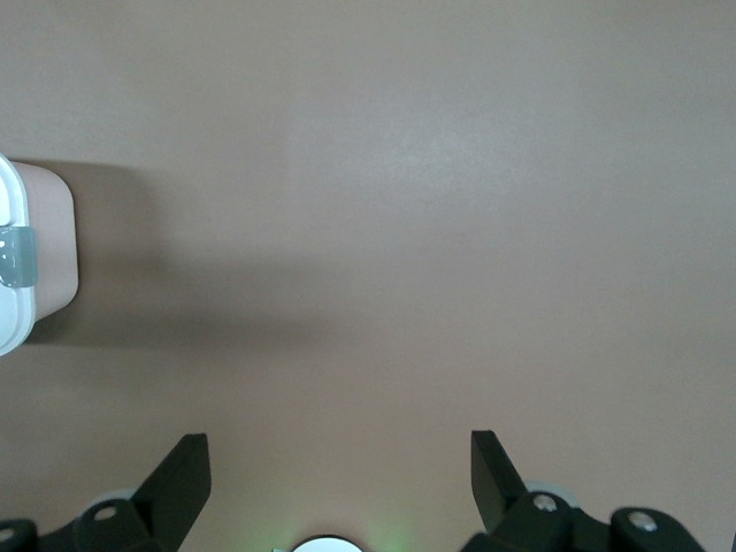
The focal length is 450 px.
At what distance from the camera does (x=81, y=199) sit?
0.602 m

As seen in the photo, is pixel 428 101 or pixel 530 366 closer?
pixel 428 101

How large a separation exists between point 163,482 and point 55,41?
66.9 cm

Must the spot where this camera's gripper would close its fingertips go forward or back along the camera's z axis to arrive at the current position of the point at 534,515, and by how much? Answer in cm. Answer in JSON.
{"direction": "back", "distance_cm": 6.3}

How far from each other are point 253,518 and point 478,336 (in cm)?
45.7

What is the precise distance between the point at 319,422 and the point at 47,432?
0.408 meters

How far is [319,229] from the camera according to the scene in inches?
24.47

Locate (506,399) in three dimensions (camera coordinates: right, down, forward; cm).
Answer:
(20.8, 18.7, 67.9)

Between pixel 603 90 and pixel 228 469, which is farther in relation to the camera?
pixel 228 469

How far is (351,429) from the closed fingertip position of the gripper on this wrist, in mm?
544

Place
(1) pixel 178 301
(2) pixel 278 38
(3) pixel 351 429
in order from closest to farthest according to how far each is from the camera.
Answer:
(2) pixel 278 38, (1) pixel 178 301, (3) pixel 351 429

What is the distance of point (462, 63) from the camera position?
58.8 cm

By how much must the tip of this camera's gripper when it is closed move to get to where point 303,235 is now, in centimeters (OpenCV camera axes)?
(-8.4, -11.9, 45.9)

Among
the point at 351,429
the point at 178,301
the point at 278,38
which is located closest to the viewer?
the point at 278,38

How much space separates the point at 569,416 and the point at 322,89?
1.989ft

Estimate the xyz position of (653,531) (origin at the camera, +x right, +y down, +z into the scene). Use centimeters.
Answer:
(5.9, 5.3, 9.2)

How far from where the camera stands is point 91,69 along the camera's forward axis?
1.879 feet

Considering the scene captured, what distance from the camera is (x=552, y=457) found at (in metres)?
0.701

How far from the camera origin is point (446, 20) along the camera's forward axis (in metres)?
0.577

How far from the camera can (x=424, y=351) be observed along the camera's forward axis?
66.0 cm

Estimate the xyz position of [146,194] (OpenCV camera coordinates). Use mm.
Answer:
(-306, -113, 604)

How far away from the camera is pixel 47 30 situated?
0.562 m

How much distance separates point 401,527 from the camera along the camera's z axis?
715 mm

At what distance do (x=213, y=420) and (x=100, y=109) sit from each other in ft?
1.513

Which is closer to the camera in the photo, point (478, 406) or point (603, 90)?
point (603, 90)

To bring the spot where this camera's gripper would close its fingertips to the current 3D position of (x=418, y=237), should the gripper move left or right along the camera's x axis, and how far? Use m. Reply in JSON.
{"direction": "right", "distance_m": 0.077}

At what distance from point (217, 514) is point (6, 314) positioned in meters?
0.433
